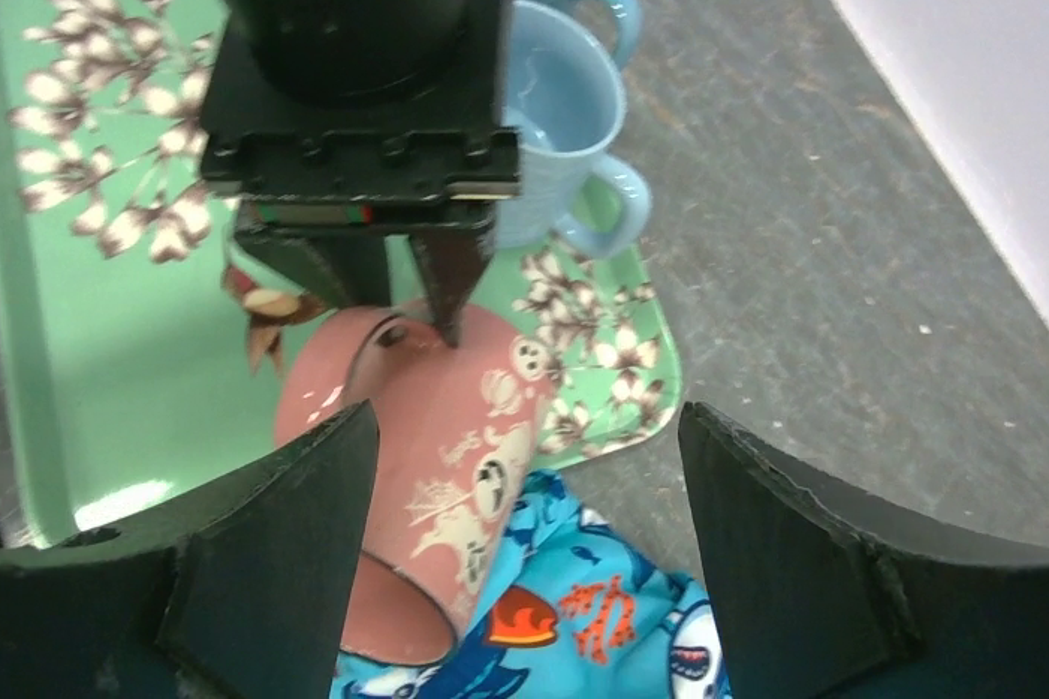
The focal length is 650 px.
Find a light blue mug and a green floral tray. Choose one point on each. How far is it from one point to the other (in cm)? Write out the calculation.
Light blue mug: pixel (566, 89), depth ≈ 34.1 cm
Green floral tray: pixel (142, 403), depth ≈ 27.5 cm
Difference across the image ≈ 24.4 cm
Depth difference = 34.1 - 27.5 = 6.6 cm
Total distance = √(difference across the image² + depth difference²) = √(24.4² + 6.6²) = 25.3 cm
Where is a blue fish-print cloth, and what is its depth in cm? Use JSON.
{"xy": [596, 630], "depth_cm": 29.3}
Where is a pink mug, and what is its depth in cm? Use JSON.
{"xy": [460, 400], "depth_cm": 22.6}
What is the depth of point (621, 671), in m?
0.28
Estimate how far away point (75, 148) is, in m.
0.30
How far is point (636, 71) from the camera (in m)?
0.47
